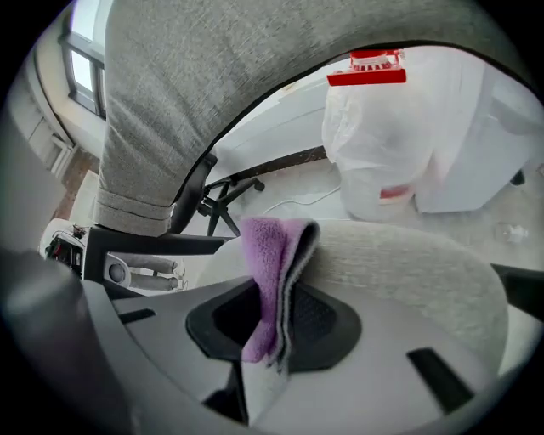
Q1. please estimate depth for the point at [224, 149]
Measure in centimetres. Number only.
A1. 77.2

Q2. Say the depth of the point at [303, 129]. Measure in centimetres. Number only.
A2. 54.9

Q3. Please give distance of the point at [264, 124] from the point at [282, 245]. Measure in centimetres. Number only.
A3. 66.7

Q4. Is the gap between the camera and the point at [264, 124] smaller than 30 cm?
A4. no

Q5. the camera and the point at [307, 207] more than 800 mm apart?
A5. no

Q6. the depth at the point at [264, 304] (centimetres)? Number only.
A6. 8.8

